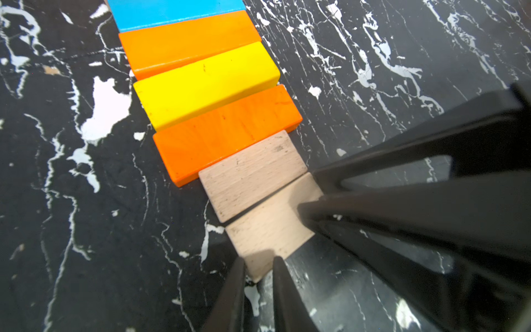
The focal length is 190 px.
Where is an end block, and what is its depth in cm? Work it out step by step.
Location: (270, 229)
Edges: (264, 201), (296, 249)
Apparent span = sqrt((296 - 264)^2 + (249 - 201)^2) = 58 px
Real span: about 2.8 cm
Depth = focal length * real span / apparent span = 190 * 2.8 / 58 = 9.2 cm
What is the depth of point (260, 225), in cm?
9.4
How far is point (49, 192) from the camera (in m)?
0.10
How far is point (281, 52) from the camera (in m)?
0.16
